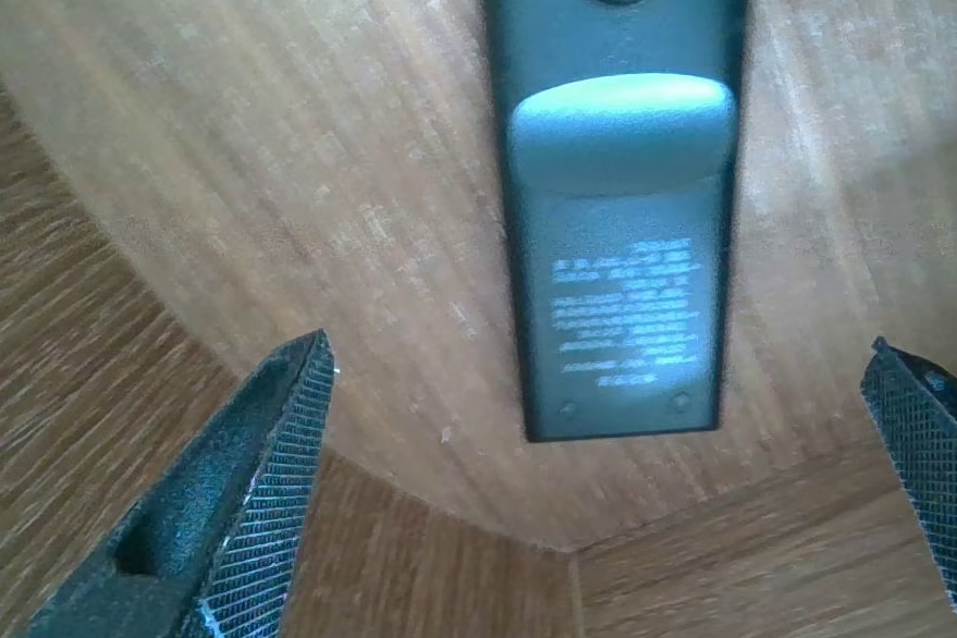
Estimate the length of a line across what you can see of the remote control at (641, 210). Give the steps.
Physical size ≈ 5.0 cm
Endpoints: (505, 210), (732, 210)
Apparent size = 732 - 505 = 227 px
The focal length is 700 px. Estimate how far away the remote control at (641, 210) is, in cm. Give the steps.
Distance from the camera = focal length * physical size / apparent size = 700 * 5.0 / 227 = 15.4 cm
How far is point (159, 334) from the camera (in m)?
0.168
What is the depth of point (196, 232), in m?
0.168
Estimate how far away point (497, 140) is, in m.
0.155
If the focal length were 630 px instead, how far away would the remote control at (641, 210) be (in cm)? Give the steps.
Distance from the camera = focal length * physical size / apparent size = 630 * 5.0 / 227 = 13.9 cm
